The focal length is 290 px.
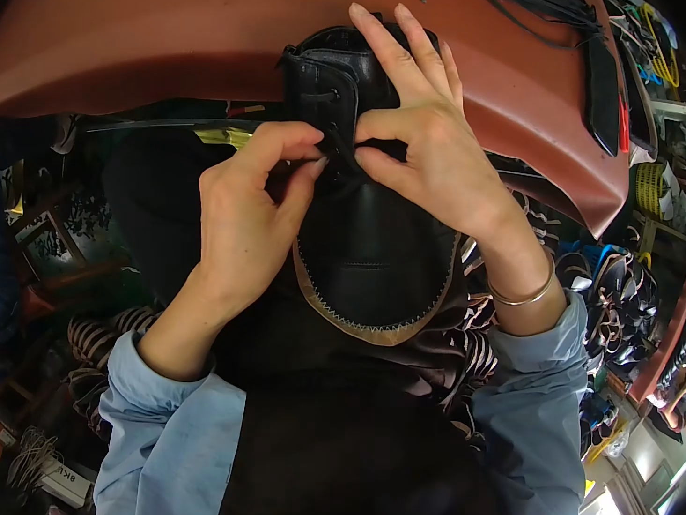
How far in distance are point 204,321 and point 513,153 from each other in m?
0.41

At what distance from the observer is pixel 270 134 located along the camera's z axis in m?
0.13

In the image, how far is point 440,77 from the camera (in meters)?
0.15

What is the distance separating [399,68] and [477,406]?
0.948ft

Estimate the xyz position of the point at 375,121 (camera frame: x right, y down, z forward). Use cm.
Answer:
(2.1, -7.9, 15.5)

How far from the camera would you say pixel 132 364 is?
177mm

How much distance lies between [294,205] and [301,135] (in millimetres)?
42

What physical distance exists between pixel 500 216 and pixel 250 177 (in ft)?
0.47

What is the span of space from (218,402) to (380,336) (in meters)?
0.14

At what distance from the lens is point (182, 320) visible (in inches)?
6.74

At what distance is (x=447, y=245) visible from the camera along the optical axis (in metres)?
0.25

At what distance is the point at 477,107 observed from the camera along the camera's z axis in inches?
8.59

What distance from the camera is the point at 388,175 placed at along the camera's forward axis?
16.8 cm

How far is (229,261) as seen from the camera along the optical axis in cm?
15.0

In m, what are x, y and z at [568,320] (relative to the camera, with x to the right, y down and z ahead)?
(0.189, 0.048, 0.178)

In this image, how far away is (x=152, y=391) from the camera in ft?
0.57

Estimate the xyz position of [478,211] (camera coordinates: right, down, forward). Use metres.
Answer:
(0.079, -0.027, 0.152)

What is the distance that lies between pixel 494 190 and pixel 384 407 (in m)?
0.24
